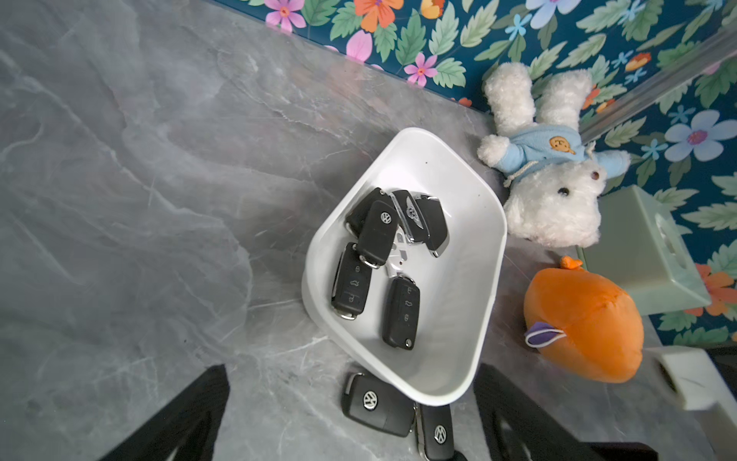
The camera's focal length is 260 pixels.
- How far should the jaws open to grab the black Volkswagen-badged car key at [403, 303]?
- Just about 1.4 in.
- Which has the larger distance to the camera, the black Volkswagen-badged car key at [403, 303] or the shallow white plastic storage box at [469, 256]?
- I think the shallow white plastic storage box.
